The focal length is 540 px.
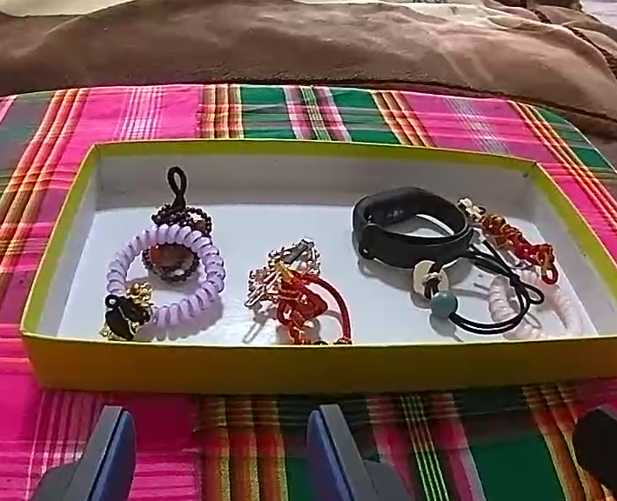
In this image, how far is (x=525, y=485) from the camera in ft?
0.619

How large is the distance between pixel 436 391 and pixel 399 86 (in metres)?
0.608

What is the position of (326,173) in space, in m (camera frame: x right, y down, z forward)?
(0.011, -0.046, 0.317)

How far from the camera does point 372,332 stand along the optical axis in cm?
23.9

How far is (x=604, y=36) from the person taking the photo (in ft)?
3.415

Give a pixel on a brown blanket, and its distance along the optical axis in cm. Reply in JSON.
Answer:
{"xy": [231, 31], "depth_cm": 74.4}

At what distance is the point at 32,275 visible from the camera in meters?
0.244

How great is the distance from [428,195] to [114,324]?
0.189m

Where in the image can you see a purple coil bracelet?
[165,282]

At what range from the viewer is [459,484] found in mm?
188

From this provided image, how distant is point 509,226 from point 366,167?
0.092m

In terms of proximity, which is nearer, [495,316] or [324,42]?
[495,316]

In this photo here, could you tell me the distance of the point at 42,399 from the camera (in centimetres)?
19.0

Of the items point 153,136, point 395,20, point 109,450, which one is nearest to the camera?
point 109,450

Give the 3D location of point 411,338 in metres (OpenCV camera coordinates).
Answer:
(0.047, 0.040, 0.239)

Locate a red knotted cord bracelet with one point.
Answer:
(305, 304)

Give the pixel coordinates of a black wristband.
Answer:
(405,220)

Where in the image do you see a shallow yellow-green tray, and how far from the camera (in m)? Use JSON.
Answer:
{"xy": [319, 366], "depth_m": 0.197}

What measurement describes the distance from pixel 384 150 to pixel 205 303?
5.90 inches

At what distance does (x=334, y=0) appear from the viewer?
3.076 ft

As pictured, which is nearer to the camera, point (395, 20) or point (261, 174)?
point (261, 174)

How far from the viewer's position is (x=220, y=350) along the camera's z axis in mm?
185
